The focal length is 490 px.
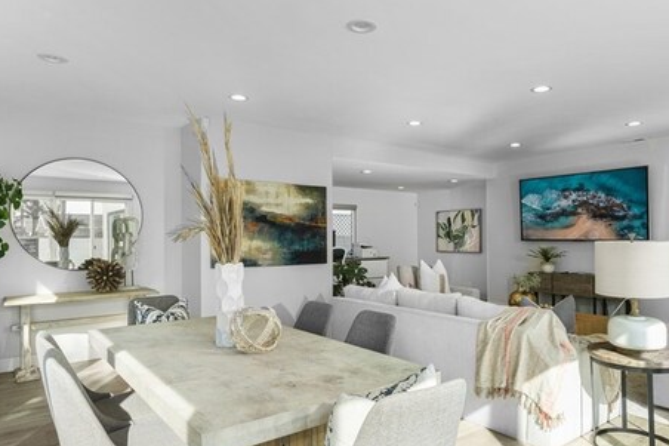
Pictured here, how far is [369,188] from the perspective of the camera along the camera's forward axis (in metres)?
9.95

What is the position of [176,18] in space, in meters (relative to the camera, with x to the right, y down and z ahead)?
(-0.83, -1.09, 2.82)

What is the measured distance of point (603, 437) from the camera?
9.23 ft

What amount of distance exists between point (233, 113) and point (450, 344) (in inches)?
116

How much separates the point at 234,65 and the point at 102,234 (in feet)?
8.33

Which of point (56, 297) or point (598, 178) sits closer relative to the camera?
point (56, 297)

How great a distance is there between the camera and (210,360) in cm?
205

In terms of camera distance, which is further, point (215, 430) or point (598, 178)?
point (598, 178)

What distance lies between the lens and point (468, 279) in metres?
8.80

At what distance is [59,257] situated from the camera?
16.2ft

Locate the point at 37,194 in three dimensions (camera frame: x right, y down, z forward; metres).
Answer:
(-2.69, -0.24, 4.85)

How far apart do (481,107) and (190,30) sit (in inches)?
103

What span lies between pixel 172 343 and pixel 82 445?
0.80m

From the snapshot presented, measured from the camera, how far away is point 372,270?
990cm

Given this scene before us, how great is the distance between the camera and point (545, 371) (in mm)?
2614

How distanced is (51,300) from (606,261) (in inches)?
171

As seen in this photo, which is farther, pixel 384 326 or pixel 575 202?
pixel 575 202

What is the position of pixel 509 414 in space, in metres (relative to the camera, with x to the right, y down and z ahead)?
(1.08, 1.18, 2.88)

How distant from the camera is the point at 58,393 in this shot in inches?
63.5

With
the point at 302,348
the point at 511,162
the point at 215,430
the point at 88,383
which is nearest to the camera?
the point at 215,430

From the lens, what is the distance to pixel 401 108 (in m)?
4.54

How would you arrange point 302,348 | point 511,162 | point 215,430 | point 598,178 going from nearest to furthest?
point 215,430, point 302,348, point 598,178, point 511,162

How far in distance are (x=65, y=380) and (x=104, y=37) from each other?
225 centimetres
